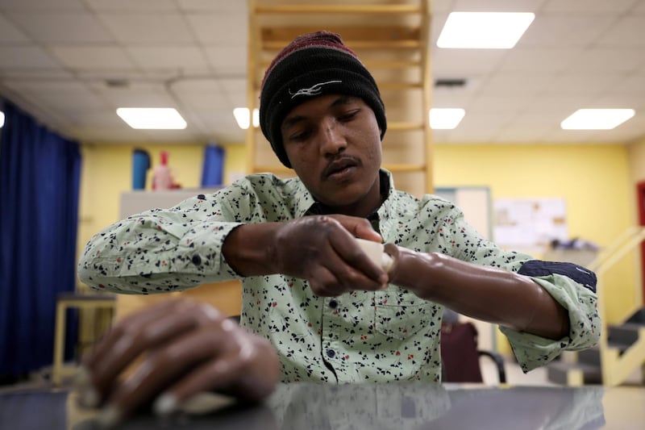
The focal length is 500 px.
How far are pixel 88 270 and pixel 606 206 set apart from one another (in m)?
7.43

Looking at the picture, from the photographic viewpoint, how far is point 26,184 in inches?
214

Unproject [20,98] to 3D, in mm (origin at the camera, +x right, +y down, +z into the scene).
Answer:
(-3120, -1200, 5145)

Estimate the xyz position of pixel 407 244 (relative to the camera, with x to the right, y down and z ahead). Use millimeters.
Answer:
(195, 67, 1144)

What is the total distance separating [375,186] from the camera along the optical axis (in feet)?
3.84

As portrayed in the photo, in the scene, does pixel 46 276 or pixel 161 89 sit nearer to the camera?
pixel 161 89

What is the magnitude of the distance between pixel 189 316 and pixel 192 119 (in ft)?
18.7

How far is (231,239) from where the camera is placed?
0.79 meters

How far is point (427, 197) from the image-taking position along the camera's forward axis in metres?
1.20

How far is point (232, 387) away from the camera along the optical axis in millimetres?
486

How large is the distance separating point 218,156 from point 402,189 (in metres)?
4.33

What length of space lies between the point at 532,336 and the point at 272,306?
0.52 m

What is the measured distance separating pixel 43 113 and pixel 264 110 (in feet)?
17.8

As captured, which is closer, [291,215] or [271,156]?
[291,215]

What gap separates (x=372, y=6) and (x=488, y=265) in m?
2.00

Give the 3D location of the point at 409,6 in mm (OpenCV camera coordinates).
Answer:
(468, -1124, 2689)

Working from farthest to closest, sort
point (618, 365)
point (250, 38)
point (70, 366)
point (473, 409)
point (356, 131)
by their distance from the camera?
point (70, 366) > point (618, 365) > point (250, 38) > point (356, 131) > point (473, 409)

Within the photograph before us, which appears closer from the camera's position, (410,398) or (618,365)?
(410,398)

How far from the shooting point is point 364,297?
3.45 feet

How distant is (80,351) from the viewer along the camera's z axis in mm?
5895

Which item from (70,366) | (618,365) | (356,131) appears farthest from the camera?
(70,366)

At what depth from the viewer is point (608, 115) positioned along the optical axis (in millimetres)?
5652

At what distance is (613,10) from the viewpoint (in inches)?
135
